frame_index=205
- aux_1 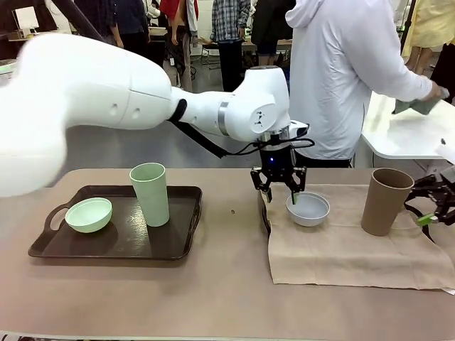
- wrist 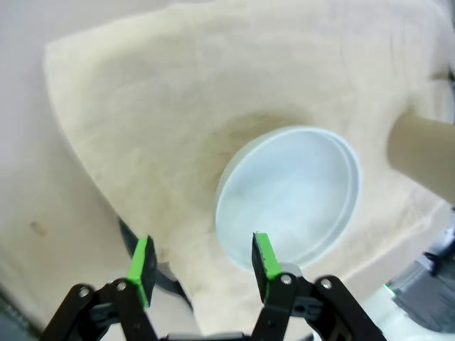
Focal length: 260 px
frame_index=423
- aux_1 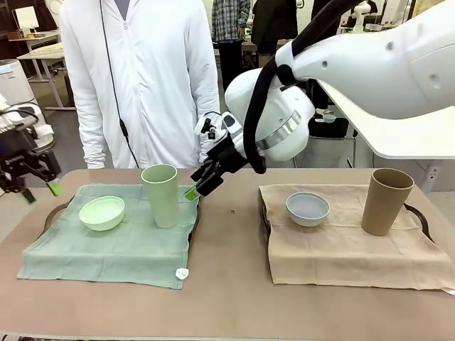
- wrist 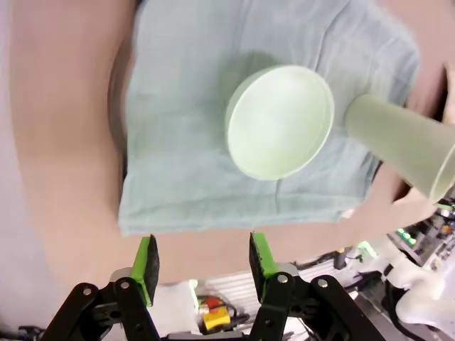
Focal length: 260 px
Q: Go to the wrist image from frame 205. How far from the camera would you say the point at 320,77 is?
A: approx. 189 mm
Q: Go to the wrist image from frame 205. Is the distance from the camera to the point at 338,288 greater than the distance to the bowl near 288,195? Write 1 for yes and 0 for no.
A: 0
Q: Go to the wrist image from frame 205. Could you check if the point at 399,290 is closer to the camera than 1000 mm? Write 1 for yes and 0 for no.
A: 0
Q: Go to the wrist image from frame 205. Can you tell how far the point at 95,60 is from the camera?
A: approx. 142 mm
